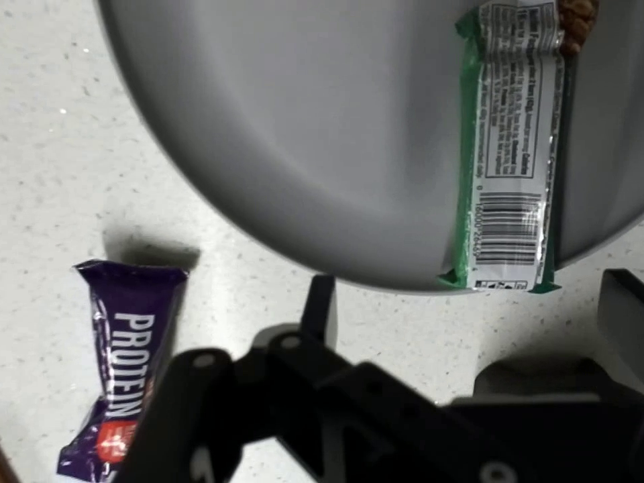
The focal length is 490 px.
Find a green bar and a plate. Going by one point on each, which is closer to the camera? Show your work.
Green bar: at (510, 154), depth ≈ 19.8 cm
Plate: at (305, 121), depth ≈ 21.8 cm
Comparison: 19.8 < 21.8
Closer to the camera: green bar
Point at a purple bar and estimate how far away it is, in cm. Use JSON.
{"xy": [123, 363], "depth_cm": 23.7}
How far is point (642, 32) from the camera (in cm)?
20.6
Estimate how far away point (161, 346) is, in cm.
24.9
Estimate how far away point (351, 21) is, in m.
0.203
